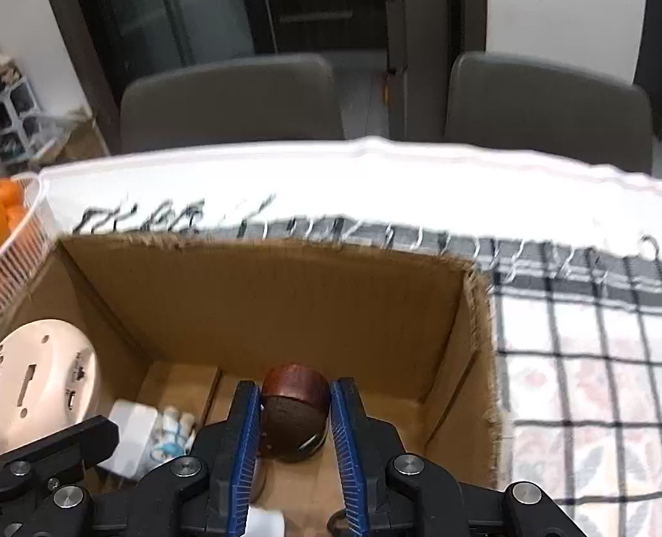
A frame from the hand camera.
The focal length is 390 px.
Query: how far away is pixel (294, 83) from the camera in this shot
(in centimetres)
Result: about 50.9 centimetres
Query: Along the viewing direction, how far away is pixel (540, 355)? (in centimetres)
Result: about 28.4 centimetres
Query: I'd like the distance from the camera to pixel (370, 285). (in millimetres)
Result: about 179 millimetres
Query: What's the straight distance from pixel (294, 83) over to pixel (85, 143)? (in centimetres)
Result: about 138.8 centimetres
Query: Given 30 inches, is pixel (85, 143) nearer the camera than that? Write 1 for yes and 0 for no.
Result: 0
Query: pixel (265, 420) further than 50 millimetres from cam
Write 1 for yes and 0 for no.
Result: 1
